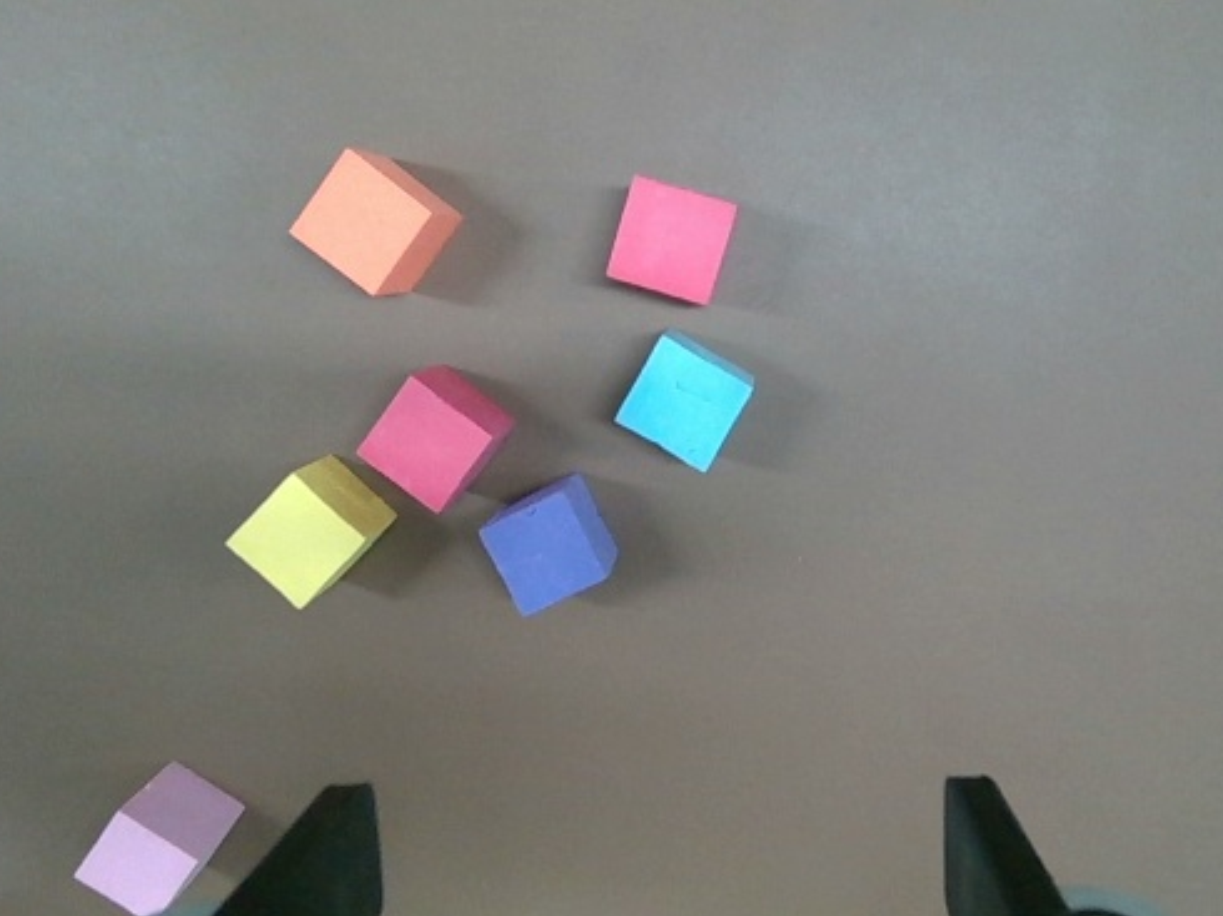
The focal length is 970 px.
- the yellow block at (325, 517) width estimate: 0.079 m
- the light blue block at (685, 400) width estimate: 0.062 m
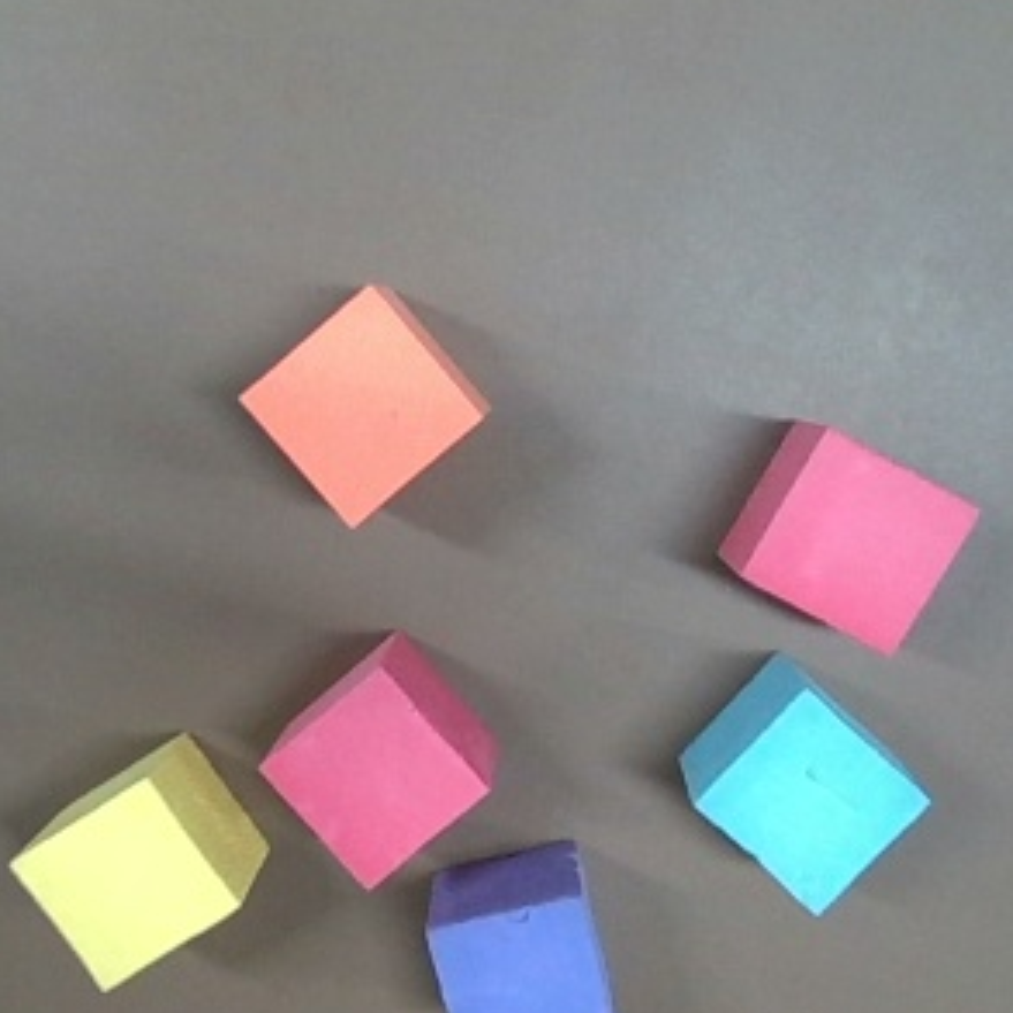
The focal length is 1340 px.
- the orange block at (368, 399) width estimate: 0.062 m
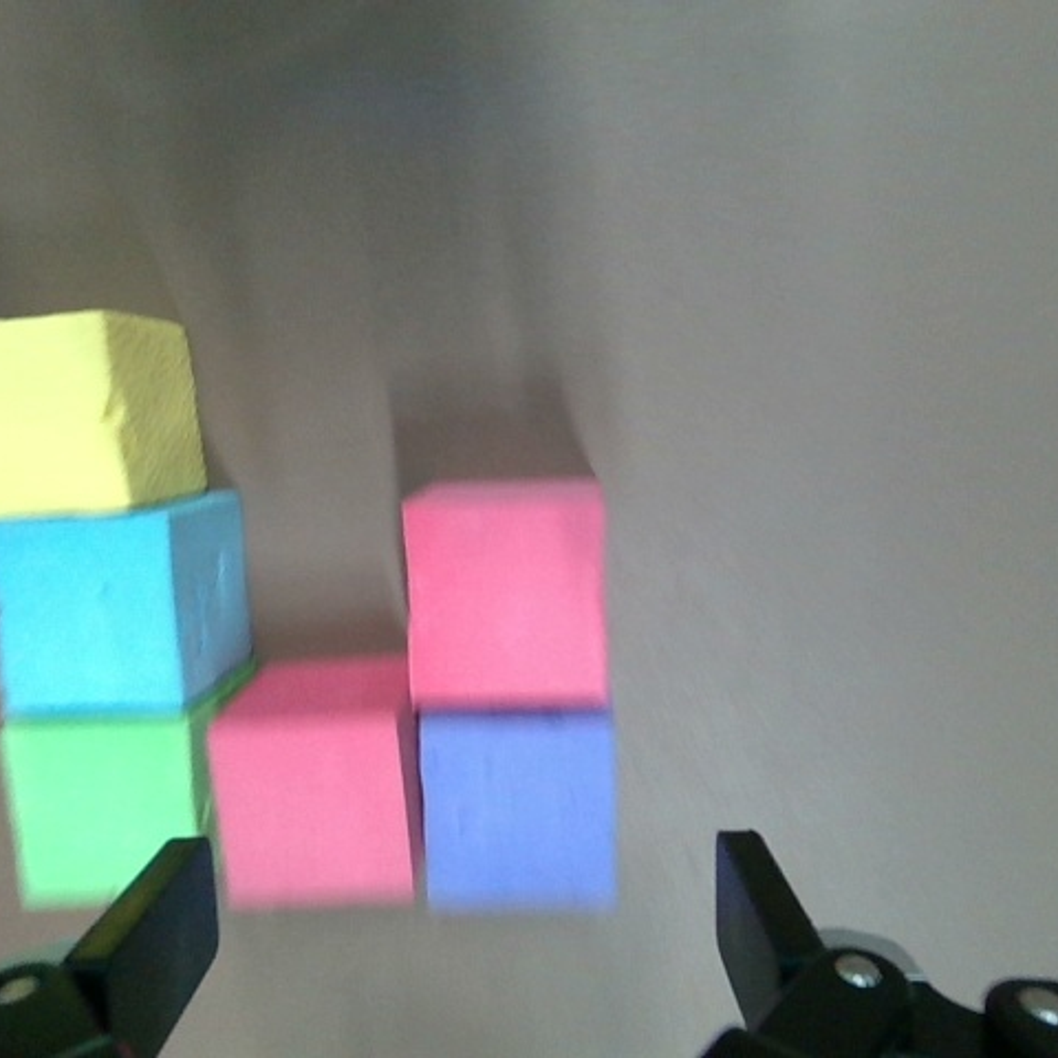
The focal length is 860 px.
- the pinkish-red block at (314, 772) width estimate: 0.063 m
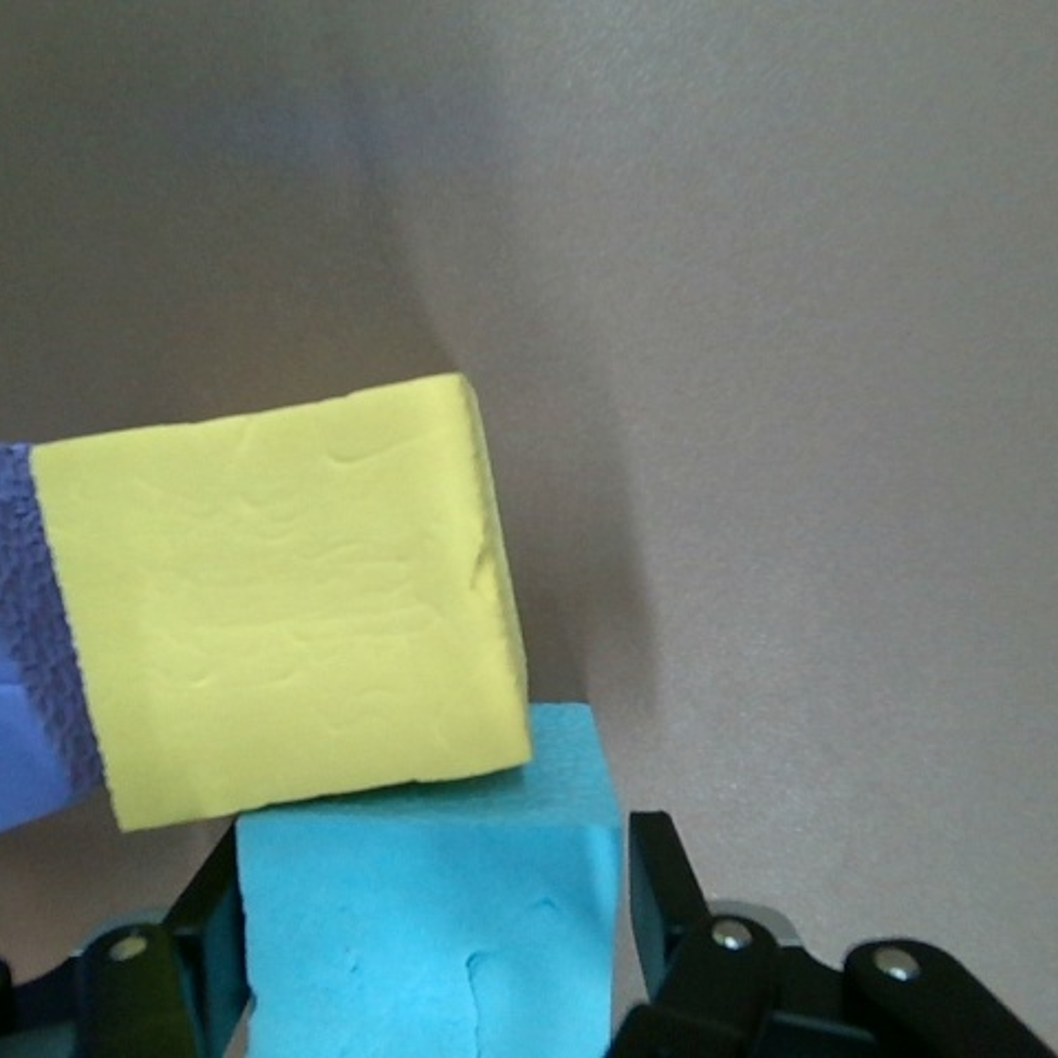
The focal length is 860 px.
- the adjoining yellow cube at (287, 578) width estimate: 0.063 m
